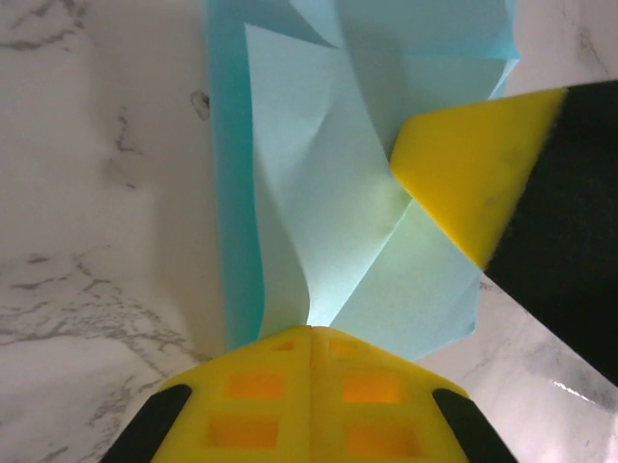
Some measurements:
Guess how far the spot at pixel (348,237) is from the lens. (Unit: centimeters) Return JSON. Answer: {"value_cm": 10}
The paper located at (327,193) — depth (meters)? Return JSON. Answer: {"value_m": 0.09}
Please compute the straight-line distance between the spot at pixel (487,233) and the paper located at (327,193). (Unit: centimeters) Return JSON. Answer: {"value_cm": 4}
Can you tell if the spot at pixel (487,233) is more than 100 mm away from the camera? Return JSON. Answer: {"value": false}
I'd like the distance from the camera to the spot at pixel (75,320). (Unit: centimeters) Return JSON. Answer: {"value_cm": 7}
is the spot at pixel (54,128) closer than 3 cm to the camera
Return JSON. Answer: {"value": false}
